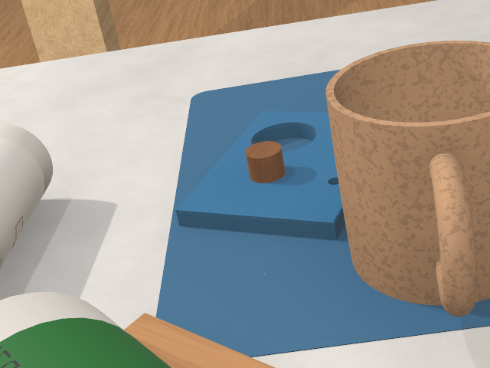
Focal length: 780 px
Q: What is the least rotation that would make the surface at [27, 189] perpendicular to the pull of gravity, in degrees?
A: ~84°.
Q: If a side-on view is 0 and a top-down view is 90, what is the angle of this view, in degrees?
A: ~28°.
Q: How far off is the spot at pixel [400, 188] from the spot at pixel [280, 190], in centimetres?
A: ~10.0 cm.
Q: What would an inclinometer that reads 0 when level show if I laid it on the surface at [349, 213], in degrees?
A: ~88°.
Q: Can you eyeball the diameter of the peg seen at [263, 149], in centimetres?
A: ~1.7 cm.
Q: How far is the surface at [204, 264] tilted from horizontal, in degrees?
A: ~0°.
